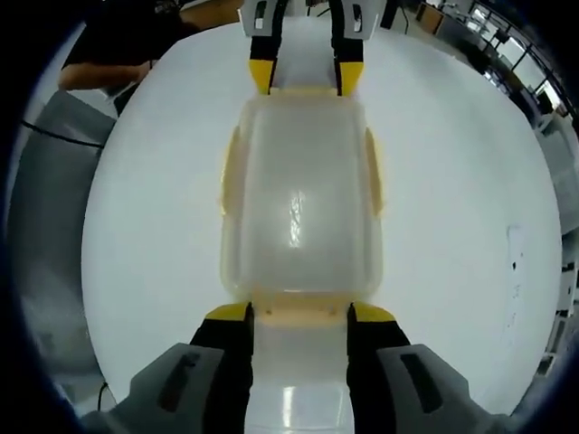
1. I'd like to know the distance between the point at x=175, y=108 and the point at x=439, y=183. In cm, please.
29.4 cm.
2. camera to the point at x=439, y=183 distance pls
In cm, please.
14.1 cm.
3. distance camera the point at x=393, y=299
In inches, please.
4.8 in.
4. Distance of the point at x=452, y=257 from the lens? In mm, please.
127 mm.
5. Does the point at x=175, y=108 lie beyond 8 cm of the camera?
Yes.
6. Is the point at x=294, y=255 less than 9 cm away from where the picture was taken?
No.
